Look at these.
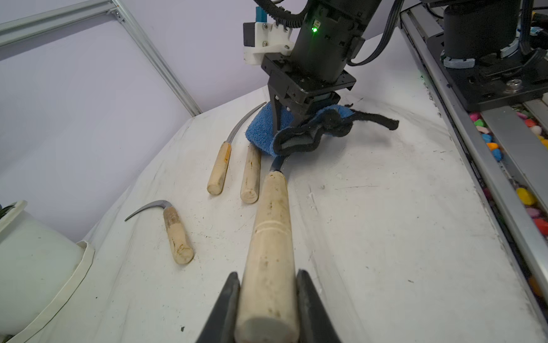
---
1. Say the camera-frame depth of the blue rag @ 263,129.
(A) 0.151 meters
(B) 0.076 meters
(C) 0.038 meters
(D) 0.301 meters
(D) 0.301 meters
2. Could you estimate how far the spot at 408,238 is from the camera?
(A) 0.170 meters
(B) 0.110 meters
(A) 0.170 meters
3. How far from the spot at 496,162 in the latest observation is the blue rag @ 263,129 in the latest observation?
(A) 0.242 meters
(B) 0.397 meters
(A) 0.242 meters
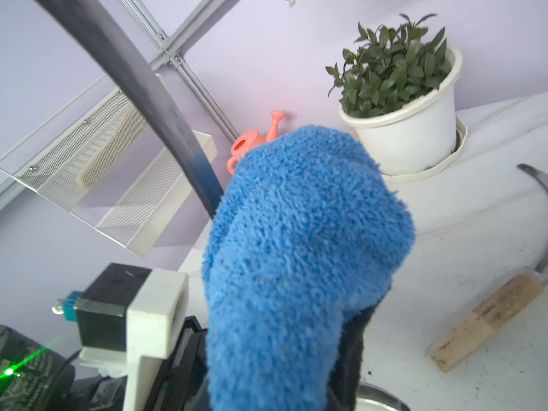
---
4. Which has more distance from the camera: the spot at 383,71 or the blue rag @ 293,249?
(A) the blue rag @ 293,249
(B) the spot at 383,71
(B) the spot at 383,71
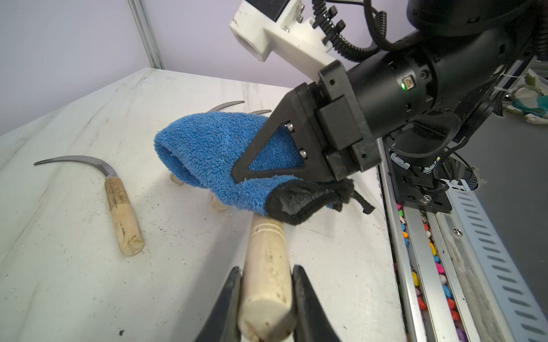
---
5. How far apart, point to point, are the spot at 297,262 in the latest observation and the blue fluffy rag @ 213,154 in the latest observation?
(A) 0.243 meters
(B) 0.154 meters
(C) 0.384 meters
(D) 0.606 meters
(B) 0.154 meters
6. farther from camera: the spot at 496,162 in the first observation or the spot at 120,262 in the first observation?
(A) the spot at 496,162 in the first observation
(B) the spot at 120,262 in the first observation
(B) the spot at 120,262 in the first observation
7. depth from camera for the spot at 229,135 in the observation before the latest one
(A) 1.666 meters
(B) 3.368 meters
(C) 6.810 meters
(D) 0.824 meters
(D) 0.824 meters
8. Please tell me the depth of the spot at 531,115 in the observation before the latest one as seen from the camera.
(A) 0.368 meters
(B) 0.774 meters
(A) 0.368 meters
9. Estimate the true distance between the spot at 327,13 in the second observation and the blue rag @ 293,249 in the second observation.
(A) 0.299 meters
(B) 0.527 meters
(B) 0.527 meters
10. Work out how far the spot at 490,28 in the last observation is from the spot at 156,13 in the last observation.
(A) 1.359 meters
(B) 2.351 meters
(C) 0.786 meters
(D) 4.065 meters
(C) 0.786 meters
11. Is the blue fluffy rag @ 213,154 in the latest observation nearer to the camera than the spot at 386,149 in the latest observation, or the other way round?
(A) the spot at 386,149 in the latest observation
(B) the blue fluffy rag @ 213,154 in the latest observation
(B) the blue fluffy rag @ 213,154 in the latest observation
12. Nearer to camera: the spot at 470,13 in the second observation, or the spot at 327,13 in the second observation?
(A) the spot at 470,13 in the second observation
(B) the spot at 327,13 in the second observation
(A) the spot at 470,13 in the second observation
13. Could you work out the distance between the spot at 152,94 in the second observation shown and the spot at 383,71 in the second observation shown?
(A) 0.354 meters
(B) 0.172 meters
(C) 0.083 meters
(A) 0.354 meters
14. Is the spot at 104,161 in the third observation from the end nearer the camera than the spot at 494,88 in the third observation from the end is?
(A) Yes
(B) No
(B) No
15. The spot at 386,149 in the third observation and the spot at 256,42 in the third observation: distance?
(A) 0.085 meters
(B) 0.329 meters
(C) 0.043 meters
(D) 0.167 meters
(B) 0.329 meters
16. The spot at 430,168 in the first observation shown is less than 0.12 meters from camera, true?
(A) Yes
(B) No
(B) No
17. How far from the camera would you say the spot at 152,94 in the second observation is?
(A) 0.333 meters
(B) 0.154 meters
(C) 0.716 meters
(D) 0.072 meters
(D) 0.072 meters
